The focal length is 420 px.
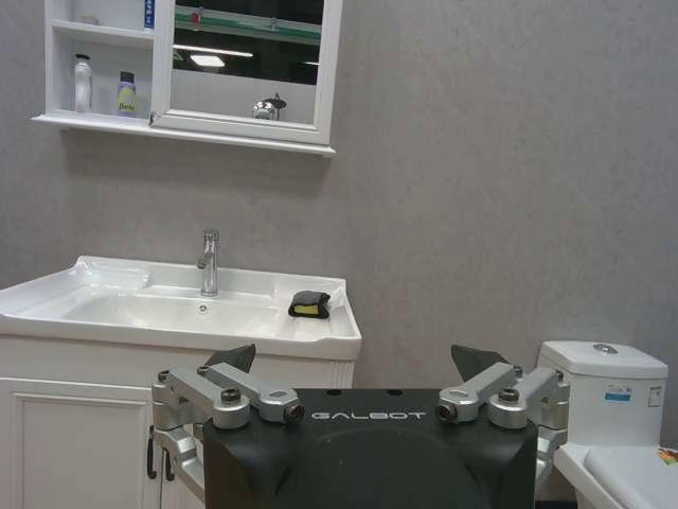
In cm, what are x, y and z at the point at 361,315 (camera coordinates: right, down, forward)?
(8.8, 18.4, 131.6)

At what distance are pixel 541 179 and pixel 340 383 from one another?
91.5cm

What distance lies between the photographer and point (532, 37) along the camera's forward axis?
1.22 meters

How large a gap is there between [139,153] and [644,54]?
1.53 metres

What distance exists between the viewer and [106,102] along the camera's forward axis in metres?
1.17

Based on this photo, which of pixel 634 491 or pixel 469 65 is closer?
pixel 634 491

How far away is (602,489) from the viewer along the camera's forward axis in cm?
108.5

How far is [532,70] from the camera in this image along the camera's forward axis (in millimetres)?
1228

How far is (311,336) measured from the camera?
97.7 cm

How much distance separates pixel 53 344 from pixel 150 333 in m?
0.20

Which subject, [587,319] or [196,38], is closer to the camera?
[196,38]

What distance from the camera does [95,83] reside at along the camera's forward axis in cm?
116.4

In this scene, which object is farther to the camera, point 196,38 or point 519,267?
point 519,267

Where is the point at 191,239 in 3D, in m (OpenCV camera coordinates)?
(-0.429, -0.055, 1.245)

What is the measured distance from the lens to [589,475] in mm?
1130

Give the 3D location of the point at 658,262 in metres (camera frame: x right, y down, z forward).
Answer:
(1.058, 0.017, 1.339)

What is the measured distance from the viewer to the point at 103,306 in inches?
42.09

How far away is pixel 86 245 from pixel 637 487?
1.65m

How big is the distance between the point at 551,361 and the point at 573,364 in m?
0.06

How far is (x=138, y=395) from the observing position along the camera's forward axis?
0.83 meters

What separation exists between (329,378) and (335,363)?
34 mm
